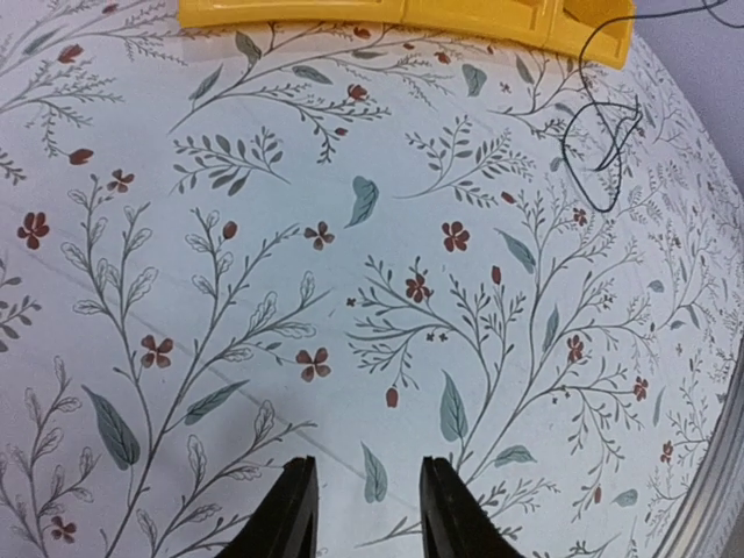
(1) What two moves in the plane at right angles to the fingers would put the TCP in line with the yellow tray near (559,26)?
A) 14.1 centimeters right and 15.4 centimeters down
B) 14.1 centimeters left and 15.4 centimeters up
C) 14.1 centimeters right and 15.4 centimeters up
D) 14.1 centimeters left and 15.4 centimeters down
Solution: C
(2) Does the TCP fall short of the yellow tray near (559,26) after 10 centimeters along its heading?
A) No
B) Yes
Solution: B
